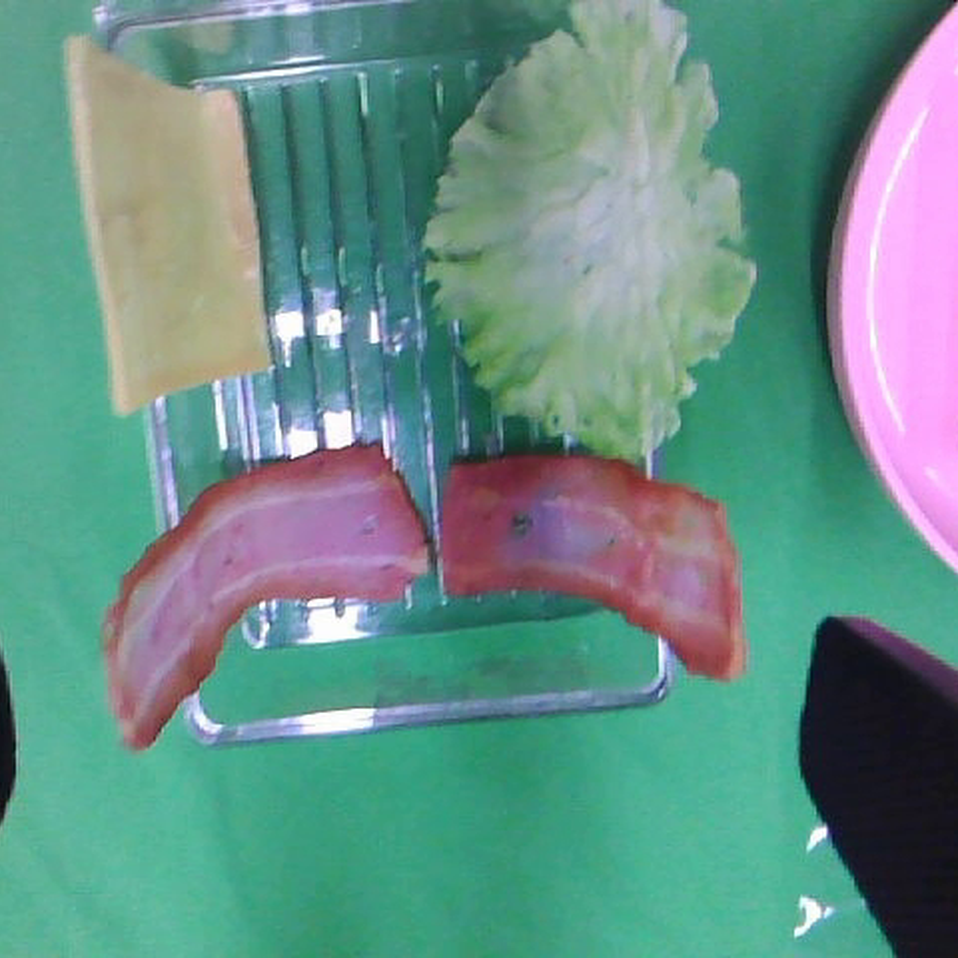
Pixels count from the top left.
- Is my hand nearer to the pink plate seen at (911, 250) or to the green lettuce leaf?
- the green lettuce leaf
